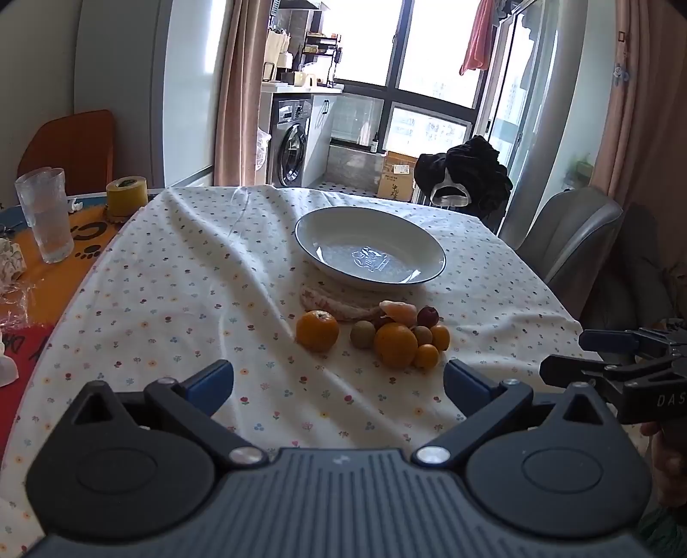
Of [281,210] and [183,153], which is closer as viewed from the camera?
[281,210]

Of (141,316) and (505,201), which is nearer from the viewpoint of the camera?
(141,316)

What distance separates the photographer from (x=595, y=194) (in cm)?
95.4

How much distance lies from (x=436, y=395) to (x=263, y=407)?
0.511 ft

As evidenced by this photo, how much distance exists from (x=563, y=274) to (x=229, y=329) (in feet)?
3.589

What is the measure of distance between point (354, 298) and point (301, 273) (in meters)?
0.076

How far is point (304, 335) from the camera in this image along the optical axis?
0.945 feet

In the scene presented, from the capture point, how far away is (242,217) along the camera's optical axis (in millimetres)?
498

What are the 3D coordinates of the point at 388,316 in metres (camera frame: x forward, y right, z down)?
(0.303, 0.046, 0.029)

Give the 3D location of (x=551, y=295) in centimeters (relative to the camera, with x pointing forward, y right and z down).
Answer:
(46.5, 36.5, 1.6)

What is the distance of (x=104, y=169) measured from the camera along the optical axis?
2.531 feet

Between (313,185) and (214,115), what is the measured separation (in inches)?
63.57

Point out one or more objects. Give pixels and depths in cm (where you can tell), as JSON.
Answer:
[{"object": "yellow tape roll", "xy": [127, 195], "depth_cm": 44.7}, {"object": "glass", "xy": [44, 214]}, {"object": "banana", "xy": [330, 302], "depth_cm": 32.7}, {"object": "small kumquat", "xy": [426, 356], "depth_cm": 29.3}, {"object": "mandarin", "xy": [317, 330], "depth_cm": 28.7}, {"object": "flowered cloth", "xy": [171, 309], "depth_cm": 30.3}]

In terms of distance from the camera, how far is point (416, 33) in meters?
2.059

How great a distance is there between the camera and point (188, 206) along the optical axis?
504 millimetres

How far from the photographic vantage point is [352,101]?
102.39 inches

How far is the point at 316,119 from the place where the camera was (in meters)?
2.177

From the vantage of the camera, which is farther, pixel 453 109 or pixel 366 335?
pixel 453 109
